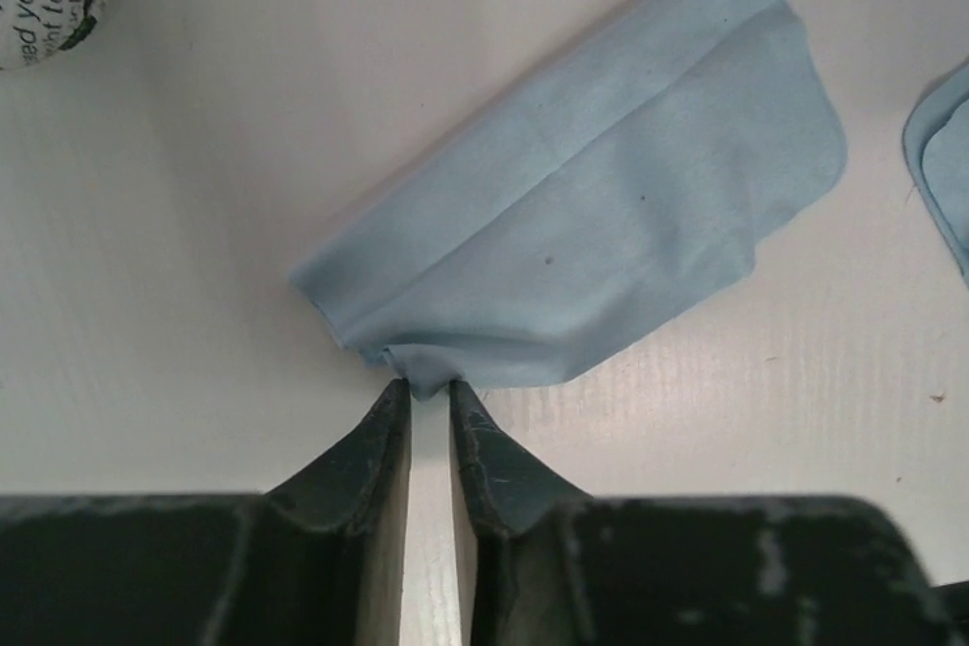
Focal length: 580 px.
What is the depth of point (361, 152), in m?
0.137
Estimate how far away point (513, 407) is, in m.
0.158
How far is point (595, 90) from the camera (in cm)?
13.7
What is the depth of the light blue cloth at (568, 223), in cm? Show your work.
Physical size ≈ 13.2 cm
Endpoints: (369, 360), (810, 58)
Size in the image = √((810 − 369)² + (360 − 58)²) = 534 px
Depth = focal length × physical size / size in the image = 580 × 13.2 / 534 = 14.3 cm
